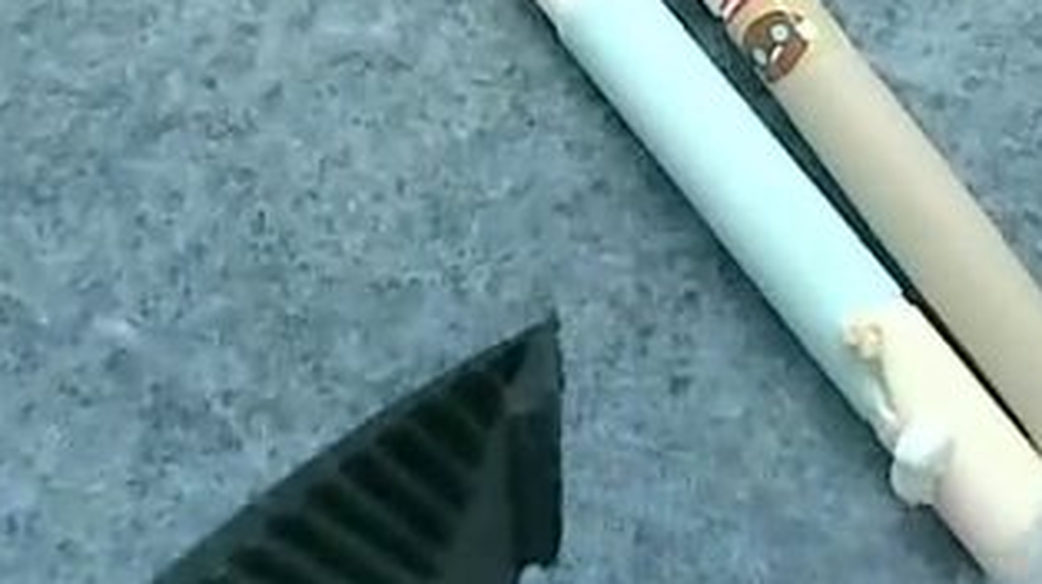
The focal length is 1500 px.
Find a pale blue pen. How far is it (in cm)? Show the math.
Pixel: (960, 456)
Edge pixels: (741, 266), (824, 199)
Apparent span = √((824 − 741)² + (266 − 199)²) = 107 px
Actual span ≈ 1.2 cm
Depth = focal length × actual span ÷ apparent span = 1500 × 1.2 ÷ 107 = 16.8 cm
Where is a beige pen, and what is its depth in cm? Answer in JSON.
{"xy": [851, 117], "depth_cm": 16.5}
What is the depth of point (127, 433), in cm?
18.4
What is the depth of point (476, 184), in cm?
18.2
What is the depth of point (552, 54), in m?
0.18
